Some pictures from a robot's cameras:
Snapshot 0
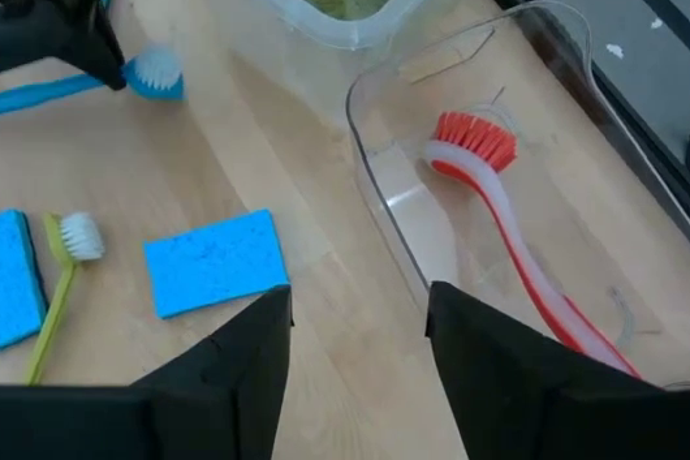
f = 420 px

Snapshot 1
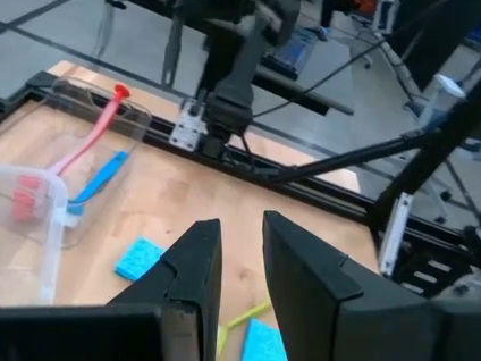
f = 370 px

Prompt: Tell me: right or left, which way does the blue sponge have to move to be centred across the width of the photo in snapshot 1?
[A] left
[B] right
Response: [B] right

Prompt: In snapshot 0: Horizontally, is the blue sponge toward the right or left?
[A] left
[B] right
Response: [A] left

